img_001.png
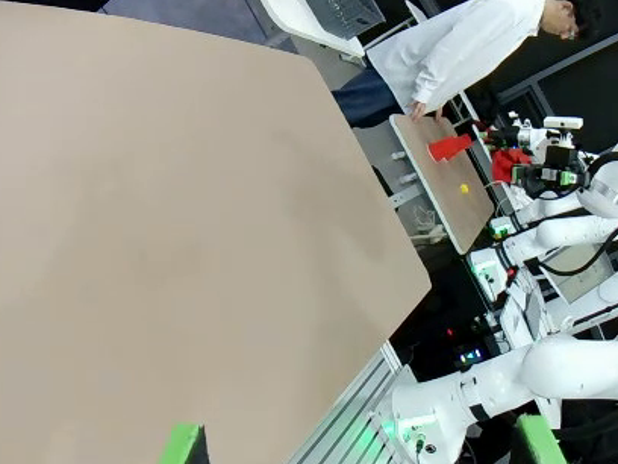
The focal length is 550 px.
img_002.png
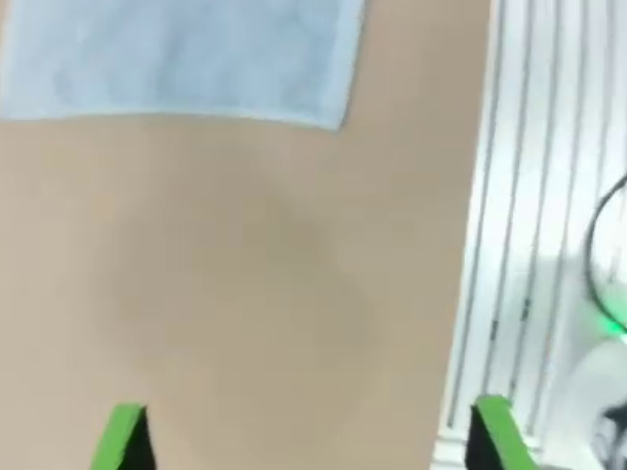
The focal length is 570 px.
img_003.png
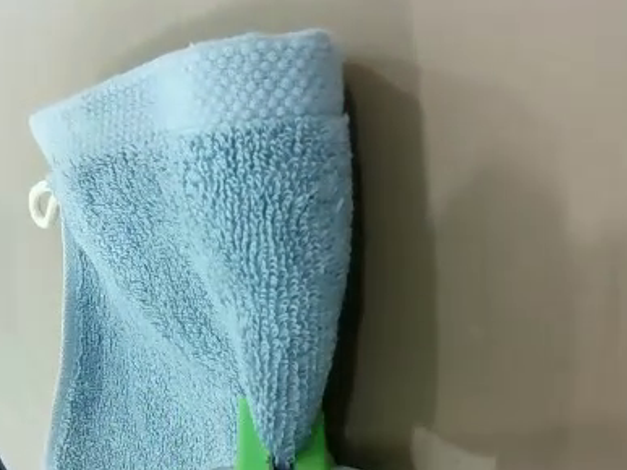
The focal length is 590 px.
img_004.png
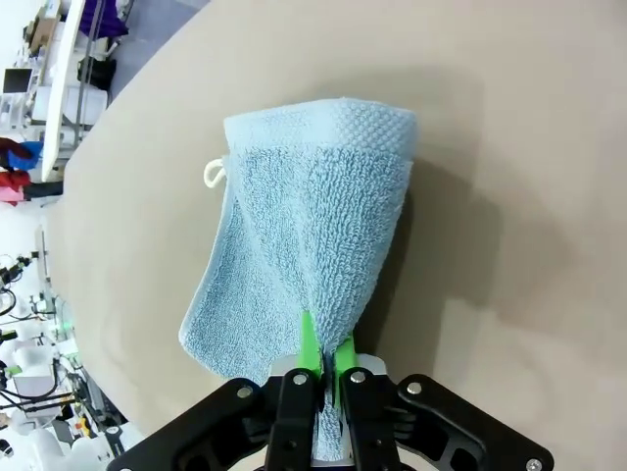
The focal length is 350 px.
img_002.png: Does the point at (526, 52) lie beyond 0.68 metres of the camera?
no
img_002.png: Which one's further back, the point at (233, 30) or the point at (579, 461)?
the point at (579, 461)
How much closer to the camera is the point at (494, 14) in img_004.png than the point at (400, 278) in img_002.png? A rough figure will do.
0.29 metres
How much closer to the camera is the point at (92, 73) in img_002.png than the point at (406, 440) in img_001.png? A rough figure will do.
0.55 metres
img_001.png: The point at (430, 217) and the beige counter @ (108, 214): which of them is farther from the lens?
the point at (430, 217)
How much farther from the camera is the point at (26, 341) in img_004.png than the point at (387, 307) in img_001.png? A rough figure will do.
0.94 metres
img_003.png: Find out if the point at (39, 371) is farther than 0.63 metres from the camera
no
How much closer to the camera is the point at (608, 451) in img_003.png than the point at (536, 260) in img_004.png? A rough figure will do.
0.03 metres
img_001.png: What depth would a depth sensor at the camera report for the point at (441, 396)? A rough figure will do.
roughly 1.01 metres
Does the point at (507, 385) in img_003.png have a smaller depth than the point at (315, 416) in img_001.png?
yes
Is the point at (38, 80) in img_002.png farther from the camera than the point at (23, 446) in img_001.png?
yes
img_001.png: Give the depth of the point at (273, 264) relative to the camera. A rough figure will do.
roughly 0.72 metres
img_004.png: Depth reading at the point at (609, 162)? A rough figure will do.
roughly 0.12 metres
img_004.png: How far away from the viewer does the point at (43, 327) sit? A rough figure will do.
roughly 2.10 metres
